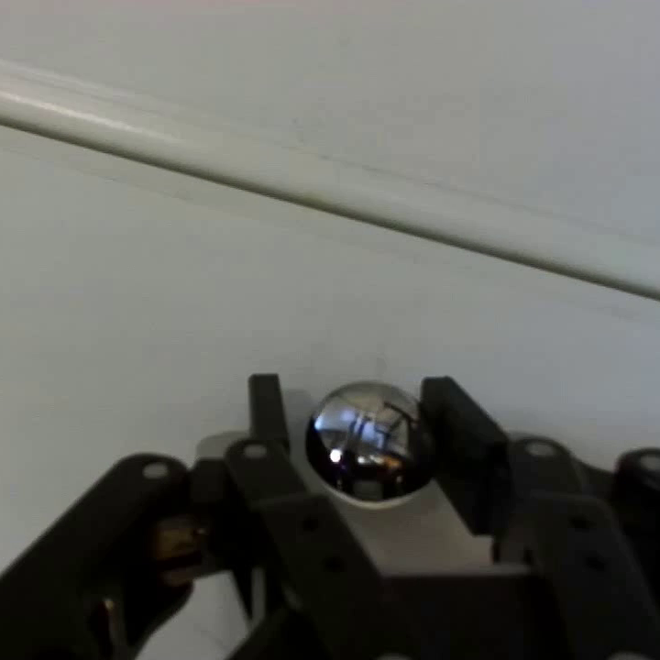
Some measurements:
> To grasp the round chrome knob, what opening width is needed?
Looks like 2.8 cm.
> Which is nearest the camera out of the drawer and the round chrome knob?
The round chrome knob is nearer the lens.
